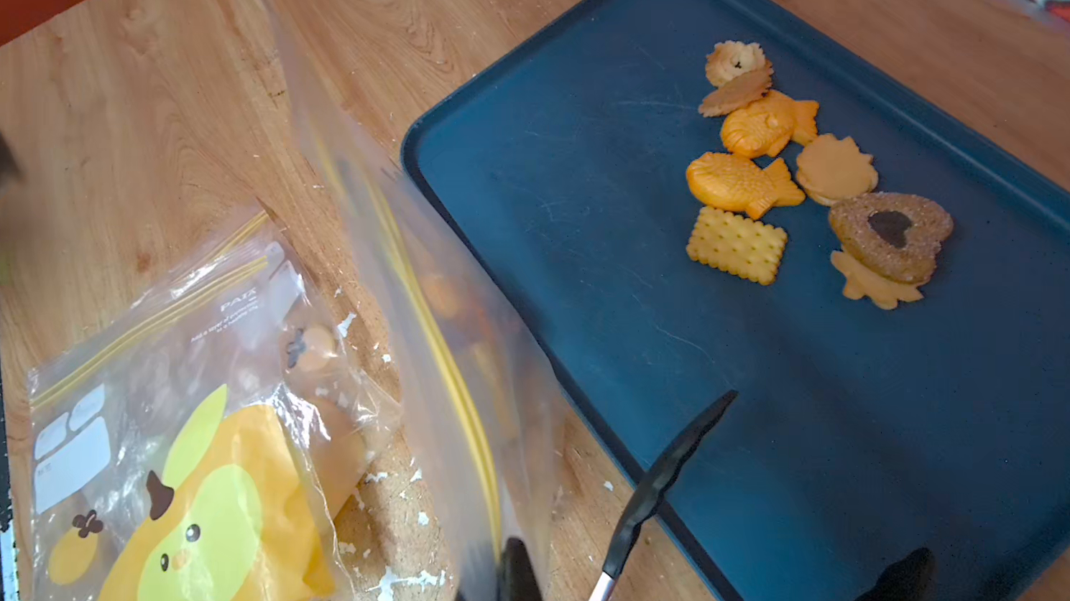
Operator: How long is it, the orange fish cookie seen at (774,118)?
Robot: Approx. 0.064 metres.
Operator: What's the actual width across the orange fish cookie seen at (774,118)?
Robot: Approx. 0.032 metres.
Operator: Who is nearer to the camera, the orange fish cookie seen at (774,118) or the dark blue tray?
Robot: The dark blue tray.
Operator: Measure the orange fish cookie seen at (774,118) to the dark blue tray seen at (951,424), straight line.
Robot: Approx. 0.175 metres.
